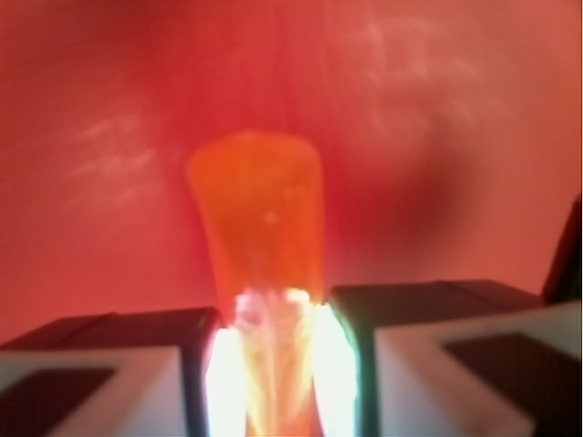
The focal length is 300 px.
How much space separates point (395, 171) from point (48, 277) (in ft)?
0.416

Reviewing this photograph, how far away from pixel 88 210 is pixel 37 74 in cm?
4.4

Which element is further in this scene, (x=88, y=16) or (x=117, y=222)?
(x=117, y=222)

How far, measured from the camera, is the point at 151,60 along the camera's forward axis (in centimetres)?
8.1

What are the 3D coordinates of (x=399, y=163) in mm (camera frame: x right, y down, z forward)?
(37, -18, 90)

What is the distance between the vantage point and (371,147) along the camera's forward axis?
88mm

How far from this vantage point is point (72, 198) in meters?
0.095

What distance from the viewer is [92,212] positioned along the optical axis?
9.7 cm

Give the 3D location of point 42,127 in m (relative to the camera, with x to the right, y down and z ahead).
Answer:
(-0.073, -0.030, 0.087)

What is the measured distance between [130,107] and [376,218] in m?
0.082

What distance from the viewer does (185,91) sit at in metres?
0.084

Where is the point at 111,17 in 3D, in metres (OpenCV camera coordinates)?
(-0.045, -0.056, 0.077)

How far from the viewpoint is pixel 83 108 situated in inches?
3.37

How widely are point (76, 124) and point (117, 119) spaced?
0.044ft

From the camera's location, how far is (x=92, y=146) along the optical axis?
89 mm

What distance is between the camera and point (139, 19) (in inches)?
3.02

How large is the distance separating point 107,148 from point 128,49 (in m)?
0.029

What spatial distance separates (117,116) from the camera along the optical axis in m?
0.086
